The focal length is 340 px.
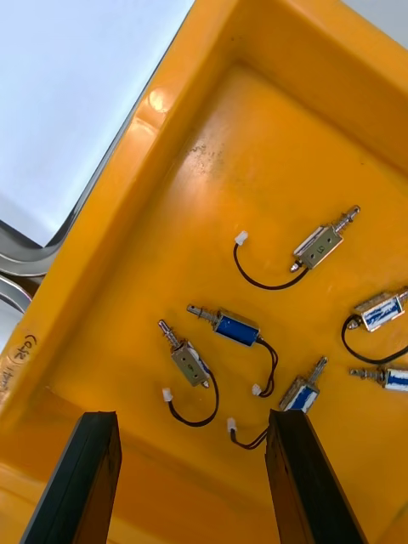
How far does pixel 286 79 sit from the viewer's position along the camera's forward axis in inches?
8.17

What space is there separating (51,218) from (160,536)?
0.213m

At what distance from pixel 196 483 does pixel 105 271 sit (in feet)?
0.576

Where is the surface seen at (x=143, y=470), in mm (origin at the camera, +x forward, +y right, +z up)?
(239, -38, -149)

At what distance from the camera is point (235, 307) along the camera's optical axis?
0.790ft

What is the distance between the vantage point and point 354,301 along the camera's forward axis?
0.241m

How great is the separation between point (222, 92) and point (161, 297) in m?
0.145

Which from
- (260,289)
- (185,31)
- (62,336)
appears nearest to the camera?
(185,31)

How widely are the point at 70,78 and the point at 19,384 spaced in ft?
0.625

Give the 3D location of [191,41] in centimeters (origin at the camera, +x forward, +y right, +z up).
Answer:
(15.0, -0.2, 10.1)

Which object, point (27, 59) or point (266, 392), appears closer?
point (27, 59)

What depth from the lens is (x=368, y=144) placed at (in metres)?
0.220

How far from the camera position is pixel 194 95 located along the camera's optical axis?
0.174 metres

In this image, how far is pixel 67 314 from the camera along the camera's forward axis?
7.50 inches

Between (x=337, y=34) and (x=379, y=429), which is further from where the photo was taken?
(x=379, y=429)

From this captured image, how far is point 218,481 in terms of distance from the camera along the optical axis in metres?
0.264

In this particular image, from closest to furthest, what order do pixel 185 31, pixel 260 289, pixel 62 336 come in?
1. pixel 185 31
2. pixel 62 336
3. pixel 260 289

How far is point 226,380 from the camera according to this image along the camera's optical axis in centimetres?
25.0

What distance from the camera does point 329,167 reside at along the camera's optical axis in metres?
0.226

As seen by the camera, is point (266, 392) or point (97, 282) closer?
point (97, 282)

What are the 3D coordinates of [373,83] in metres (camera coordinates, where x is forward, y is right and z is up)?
(0.165, 0.089, 0.090)

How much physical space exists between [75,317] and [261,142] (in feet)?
0.559

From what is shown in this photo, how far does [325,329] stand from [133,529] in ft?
0.586
